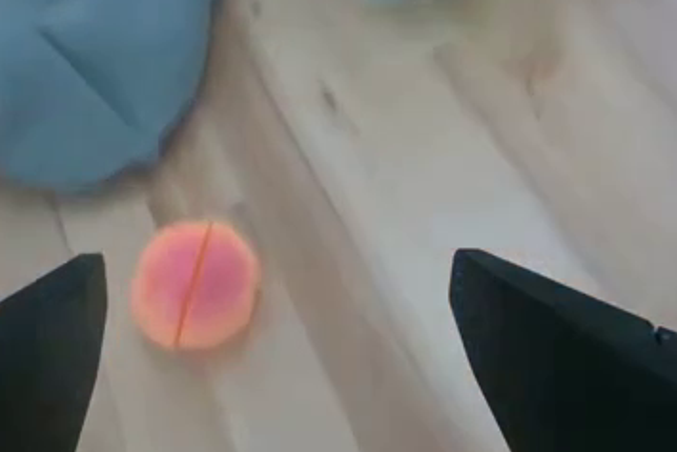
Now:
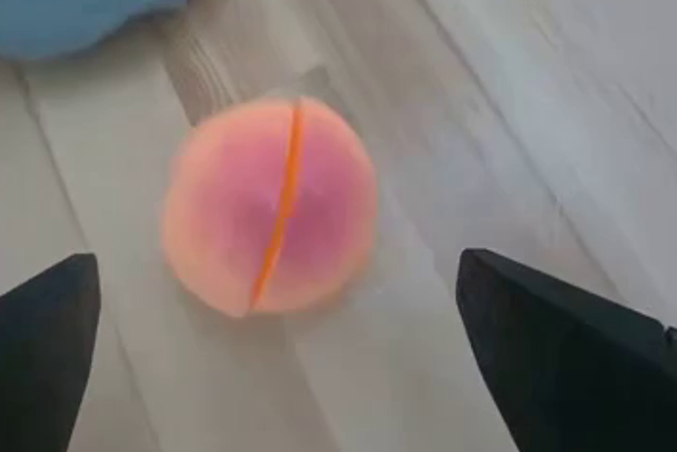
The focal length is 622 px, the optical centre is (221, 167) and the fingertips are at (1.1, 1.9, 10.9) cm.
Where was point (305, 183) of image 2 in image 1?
[209, 270]
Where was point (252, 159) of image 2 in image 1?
[182, 256]
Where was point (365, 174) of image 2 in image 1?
[248, 266]
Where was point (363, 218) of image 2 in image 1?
[244, 292]
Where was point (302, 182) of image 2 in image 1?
[207, 269]
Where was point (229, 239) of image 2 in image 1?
[165, 301]
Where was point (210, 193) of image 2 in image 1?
[159, 276]
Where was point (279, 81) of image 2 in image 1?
[215, 210]
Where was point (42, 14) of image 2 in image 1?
[70, 163]
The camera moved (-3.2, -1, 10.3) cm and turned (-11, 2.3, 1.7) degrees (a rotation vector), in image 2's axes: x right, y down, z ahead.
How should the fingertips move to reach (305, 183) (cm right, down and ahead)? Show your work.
Same point in image 1: (209, 270)
Lens distortion: small
Without the rotation = (209, 270) rotated by (11, -2.3, -1.7) degrees = (186, 150)
Parallax in x = 186 - 305 = -119 px
Pixels from centre = 186 - 221 = -35 px
Depth = (focal length * move right - pixels from centre * move ahead) / parallax = (622 * (-3.2) - (-35) * 10.3) / (-119) = (-1990.4 - (-360.5)) / (-119) = -1629.9 / (-119) = 13.7 cm
Right of the camera = (x - centre x) * depth / focal length = (305 - 221) * 13.7 / 622 = 1.9 cm
Down from the camera = (y - centre y) * depth / focal length = (183 - 167) * 13.7 / 622 = 0.4 cm
From the fingertips = (right, down, depth) - fingertips = (1.9, 0.4, 13.7) - (1.1, 1.9, 10.9) = (0.8, -1.5, 2.8) cm
Would the fingertips close on that exact spot? no
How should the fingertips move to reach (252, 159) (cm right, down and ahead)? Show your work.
Same point in image 1: (182, 256)
Lens distortion: small
Without the rotation = (182, 256) rotated by (11, -2.3, -1.7) degrees = (158, 138)
Parallax in x = 158 - 252 = -94 px
Pixels from centre = 158 - 221 = -63 px
Depth = (focal length * move right - pixels from centre * move ahead) / parallax = (622 * (-3.2) - (-63) * 10.3) / (-94) = (-1990.4 - (-648.9)) / (-94) = -1341.5 / (-94) = 14.3 cm
Right of the camera = (x - centre x) * depth / focal length = (252 - 221) * 14.3 / 622 = 0.7 cm
Down from the camera = (y - centre y) * depth / focal length = (159 - 167) * 14.3 / 622 = -0.2 cm
From the fingertips = (right, down, depth) - fingertips = (0.7, -0.2, 14.3) - (1.1, 1.9, 10.9) = (-0.4, -2.1, 3.4) cm
Would the fingertips close on that exact spot? no
